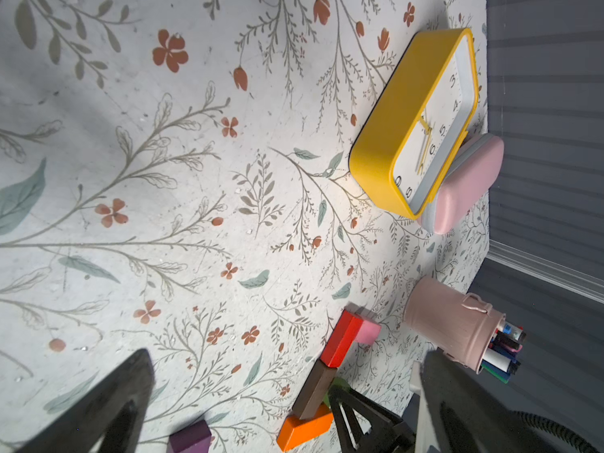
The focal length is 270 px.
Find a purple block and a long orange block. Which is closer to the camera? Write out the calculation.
Purple block: pixel (183, 438), depth ≈ 20.2 cm
Long orange block: pixel (299, 431), depth ≈ 30.4 cm
Depths: 20.2 < 30.4
Answer: purple block
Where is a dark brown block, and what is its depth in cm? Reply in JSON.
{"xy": [321, 376], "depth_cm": 30.1}
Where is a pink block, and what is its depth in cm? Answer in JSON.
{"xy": [369, 328], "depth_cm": 34.2}
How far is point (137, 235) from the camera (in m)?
0.15
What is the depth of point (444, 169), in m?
0.28
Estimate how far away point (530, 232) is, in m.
0.65
